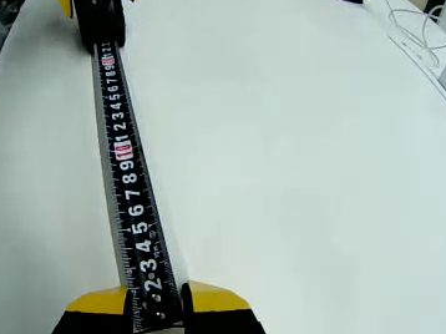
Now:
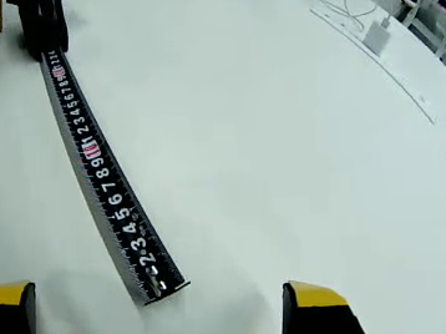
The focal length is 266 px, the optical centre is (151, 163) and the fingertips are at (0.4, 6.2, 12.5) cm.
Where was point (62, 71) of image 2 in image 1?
[112, 61]
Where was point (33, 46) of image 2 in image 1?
[85, 36]
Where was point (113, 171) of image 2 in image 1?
[141, 179]
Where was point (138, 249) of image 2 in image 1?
[147, 272]
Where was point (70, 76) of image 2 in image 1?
[118, 67]
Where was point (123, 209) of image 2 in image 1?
[142, 224]
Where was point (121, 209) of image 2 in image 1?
[139, 223]
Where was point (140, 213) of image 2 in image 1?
[158, 232]
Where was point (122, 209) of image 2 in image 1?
[141, 223]
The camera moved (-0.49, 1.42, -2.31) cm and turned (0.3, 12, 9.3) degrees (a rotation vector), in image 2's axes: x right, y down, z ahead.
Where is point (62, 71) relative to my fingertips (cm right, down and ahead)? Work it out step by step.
In image 1: (112, 61)
Lens distortion: too large to triangulate
Depth by eye ≈ 22.1 cm
Right of the camera ≈ -8.0 cm
Down from the camera ≈ -8.3 cm
Offset = (right, down, depth) − fingertips = (-8.0, -8.3, 22.1) − (0.4, 6.2, 12.5) = (-8.4, -14.5, 9.6) cm
Between the fingers? no
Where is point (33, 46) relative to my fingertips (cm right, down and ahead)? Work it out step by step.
In image 1: (85, 36)
Lens distortion: too large to triangulate
Depth by eye ≈ 23.8 cm
Right of the camera ≈ -12.3 cm
Down from the camera ≈ -12.2 cm
Offset = (right, down, depth) − fingertips = (-12.3, -12.2, 23.8) − (0.4, 6.2, 12.5) = (-12.7, -18.4, 11.3) cm
Between the fingers? no
